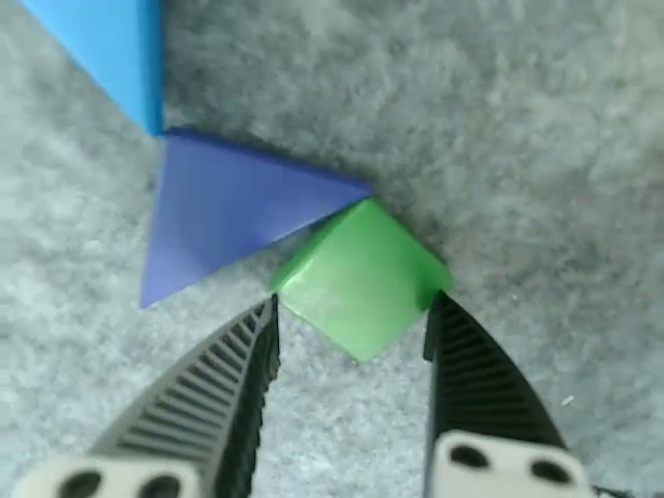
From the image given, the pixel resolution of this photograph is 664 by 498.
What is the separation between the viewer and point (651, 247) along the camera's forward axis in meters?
0.13

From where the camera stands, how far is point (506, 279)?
0.13m

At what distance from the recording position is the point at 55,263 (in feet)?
0.41

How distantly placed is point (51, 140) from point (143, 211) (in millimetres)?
25

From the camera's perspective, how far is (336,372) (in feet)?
0.46

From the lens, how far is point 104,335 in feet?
0.44

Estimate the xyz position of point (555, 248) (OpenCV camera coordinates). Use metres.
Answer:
(0.063, 0.001, 0.128)

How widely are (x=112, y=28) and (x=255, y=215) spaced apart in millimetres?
46

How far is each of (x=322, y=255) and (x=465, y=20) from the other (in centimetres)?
6.1

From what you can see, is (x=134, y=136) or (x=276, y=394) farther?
(x=276, y=394)

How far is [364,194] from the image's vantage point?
0.11 meters

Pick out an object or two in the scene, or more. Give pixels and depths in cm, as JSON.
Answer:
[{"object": "green square", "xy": [362, 278], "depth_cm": 11.7}]

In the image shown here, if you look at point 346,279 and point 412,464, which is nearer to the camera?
point 346,279

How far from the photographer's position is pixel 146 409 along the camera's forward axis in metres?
0.09

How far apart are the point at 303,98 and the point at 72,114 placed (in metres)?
0.05

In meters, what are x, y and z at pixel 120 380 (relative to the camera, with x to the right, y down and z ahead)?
(-0.060, 0.041, 0.143)

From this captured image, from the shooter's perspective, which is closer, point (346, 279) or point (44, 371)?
point (346, 279)

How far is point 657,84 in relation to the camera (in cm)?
11.0
